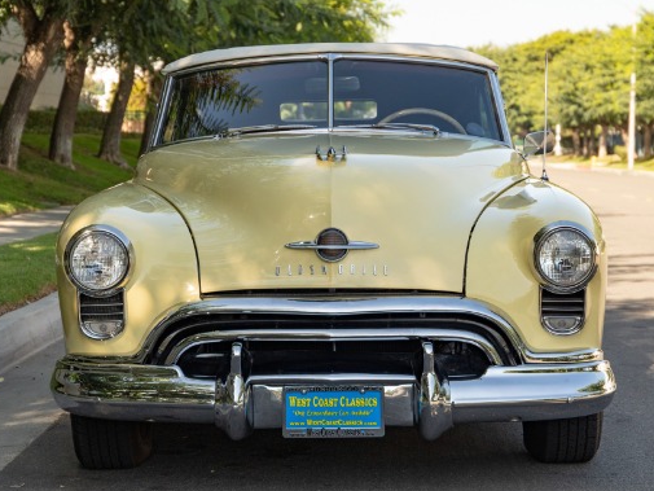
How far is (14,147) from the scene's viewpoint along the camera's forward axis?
26.9 m

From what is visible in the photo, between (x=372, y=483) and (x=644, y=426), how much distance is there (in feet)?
5.62

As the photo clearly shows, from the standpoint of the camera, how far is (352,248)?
16.8 ft

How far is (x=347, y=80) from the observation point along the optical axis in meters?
6.67

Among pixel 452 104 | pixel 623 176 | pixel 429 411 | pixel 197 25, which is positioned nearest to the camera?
pixel 429 411

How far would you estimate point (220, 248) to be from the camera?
5205mm

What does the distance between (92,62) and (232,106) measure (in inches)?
1118

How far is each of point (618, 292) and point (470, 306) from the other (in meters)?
7.45

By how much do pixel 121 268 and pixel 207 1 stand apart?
13235mm

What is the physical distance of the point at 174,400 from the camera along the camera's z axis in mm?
4958

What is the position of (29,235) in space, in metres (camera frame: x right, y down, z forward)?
(-3.71, -0.13, 16.59)

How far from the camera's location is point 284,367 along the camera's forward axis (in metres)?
5.03

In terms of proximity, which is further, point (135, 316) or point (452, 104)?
point (452, 104)

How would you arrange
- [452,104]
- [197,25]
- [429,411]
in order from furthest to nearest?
[197,25]
[452,104]
[429,411]

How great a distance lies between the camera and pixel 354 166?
5.52m

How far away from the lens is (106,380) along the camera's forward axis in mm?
5091

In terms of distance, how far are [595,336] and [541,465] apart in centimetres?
69

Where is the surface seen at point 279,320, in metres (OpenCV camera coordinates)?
(-0.18, 0.28, 4.99)

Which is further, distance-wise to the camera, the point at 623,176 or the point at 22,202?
the point at 623,176

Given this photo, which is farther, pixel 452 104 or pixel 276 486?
pixel 452 104

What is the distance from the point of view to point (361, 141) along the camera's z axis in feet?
19.9

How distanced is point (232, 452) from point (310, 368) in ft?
3.50

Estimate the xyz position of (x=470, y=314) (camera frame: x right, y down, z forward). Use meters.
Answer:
(0.54, 0.26, 5.01)
